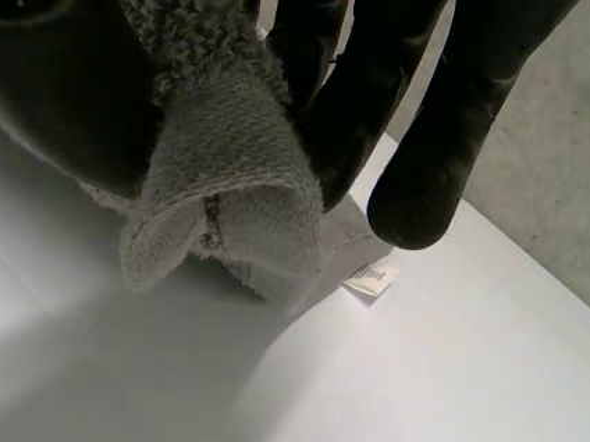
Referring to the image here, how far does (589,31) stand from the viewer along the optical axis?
57.8cm

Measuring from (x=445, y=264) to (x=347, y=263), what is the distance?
5.75 inches

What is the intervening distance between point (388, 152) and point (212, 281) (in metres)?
0.40

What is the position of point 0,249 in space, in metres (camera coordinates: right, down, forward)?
(-0.111, 0.011, 0.196)

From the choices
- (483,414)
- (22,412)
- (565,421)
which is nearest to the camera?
(22,412)

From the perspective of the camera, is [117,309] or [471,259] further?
[471,259]

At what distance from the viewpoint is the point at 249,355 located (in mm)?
234

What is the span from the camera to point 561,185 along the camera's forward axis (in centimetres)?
61.8

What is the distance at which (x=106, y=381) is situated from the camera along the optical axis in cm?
18.0

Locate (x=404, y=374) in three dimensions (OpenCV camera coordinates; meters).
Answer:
(0.058, 0.082, 0.295)

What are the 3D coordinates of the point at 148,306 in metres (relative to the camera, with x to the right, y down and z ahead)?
(-0.060, 0.035, 0.219)

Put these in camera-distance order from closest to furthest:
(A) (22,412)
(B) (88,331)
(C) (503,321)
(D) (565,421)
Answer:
(A) (22,412), (B) (88,331), (D) (565,421), (C) (503,321)

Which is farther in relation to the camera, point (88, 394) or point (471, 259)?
point (471, 259)

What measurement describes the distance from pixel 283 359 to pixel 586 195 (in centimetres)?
48.8

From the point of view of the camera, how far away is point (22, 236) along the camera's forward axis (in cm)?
20.7

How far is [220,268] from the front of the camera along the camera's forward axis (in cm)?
26.6

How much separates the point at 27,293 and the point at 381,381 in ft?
0.58

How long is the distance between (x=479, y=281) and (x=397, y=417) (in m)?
0.24

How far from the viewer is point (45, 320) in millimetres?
185

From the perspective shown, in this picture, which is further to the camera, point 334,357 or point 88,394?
point 334,357

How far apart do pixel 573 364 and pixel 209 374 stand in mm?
364

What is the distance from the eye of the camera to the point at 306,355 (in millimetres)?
257

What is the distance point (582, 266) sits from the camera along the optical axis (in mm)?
627
